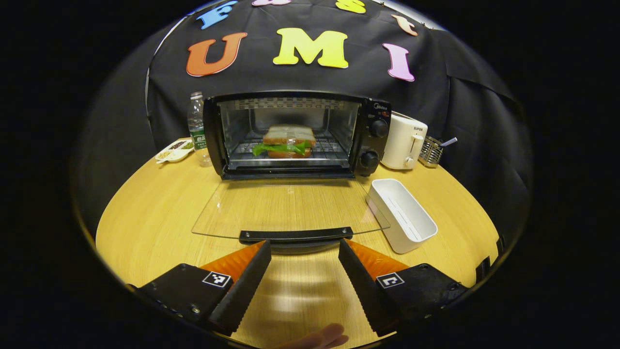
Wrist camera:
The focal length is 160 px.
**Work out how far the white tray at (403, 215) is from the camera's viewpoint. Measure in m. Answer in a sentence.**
In camera coordinates, the white tray at (403, 215) has a depth of 0.230 m.

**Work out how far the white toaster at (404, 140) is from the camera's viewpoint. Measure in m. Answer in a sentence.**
In camera coordinates, the white toaster at (404, 140) has a depth of 0.310 m.

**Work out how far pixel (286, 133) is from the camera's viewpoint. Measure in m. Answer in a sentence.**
In camera coordinates, pixel (286, 133) has a depth of 0.299 m.

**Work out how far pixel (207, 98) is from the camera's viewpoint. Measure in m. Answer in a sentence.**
In camera coordinates, pixel (207, 98) has a depth of 0.180 m.

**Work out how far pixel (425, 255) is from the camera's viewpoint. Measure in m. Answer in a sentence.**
In camera coordinates, pixel (425, 255) has a depth of 0.159 m.

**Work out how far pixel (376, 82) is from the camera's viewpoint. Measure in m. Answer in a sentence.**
In camera coordinates, pixel (376, 82) has a depth of 0.525 m.

